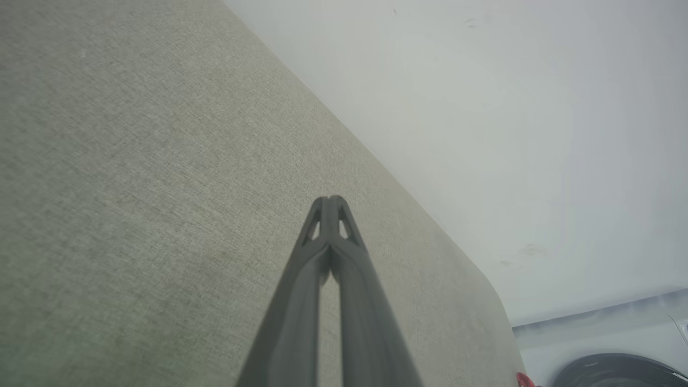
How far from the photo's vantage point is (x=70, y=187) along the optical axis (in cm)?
13.1

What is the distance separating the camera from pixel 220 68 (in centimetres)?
26.4

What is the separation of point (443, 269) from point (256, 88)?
1.272 feet

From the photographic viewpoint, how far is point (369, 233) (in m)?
0.311

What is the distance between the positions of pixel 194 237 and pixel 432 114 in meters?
0.559

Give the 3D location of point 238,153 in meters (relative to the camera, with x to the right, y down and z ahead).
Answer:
(-0.088, -0.026, 0.224)

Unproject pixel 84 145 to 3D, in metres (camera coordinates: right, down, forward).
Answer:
(-0.146, -0.022, 0.144)

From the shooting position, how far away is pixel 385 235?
0.339 meters

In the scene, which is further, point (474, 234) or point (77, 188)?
point (474, 234)

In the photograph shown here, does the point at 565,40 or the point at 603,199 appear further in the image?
the point at 603,199

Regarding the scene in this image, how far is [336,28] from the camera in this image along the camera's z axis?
51.3 cm

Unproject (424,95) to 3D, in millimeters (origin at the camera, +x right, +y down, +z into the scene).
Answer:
(179, -193, 573)

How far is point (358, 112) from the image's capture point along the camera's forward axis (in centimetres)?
61.3

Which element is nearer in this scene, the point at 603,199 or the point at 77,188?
the point at 77,188

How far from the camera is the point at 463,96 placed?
1.853 feet

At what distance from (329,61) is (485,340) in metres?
0.593

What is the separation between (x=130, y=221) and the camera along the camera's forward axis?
5.68 inches

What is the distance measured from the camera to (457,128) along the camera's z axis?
24.06 inches

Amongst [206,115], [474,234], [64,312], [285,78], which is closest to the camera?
[64,312]

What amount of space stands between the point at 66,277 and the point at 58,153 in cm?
6.6

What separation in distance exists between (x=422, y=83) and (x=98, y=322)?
592mm

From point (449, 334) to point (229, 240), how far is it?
31.3 cm

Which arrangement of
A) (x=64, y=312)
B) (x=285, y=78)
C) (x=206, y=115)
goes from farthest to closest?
(x=285, y=78) → (x=206, y=115) → (x=64, y=312)
